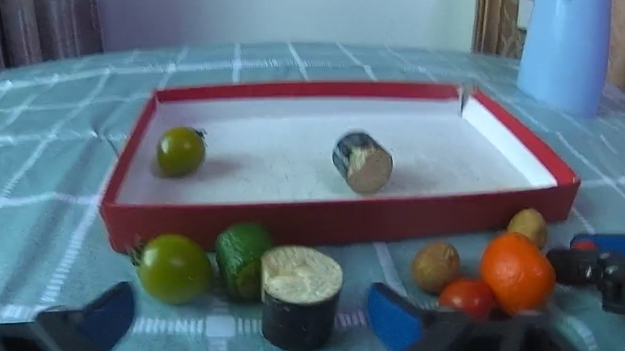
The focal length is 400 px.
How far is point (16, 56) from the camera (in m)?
0.918
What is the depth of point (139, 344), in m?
0.164
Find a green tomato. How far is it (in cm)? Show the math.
Pixel: (179, 145)
Edge pixels: (181, 127), (181, 176)
Size in pixels = 176 - 127 = 49 px
Real size: about 3.4 cm
Depth = focal length * real size / size in pixels = 400 * 3.4 / 49 = 27.8 cm
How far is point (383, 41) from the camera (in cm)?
109.2
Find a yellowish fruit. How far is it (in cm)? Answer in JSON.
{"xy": [529, 222], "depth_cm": 19.5}
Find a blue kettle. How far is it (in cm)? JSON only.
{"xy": [565, 54], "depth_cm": 41.1}
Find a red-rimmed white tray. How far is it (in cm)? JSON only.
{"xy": [470, 164], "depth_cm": 29.6}
